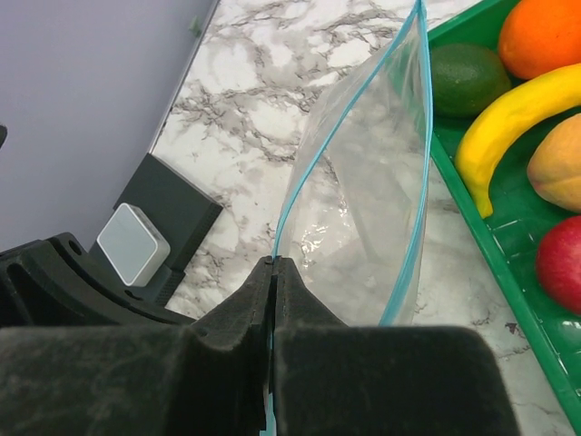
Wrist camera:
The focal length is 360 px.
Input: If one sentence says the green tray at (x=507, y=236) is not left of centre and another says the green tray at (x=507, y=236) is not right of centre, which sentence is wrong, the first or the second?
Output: The second
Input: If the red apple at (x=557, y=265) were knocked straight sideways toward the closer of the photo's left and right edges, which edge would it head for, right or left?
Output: Right
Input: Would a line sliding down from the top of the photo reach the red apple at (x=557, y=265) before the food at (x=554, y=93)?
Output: No
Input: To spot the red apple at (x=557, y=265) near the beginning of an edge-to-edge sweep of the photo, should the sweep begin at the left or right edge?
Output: Right
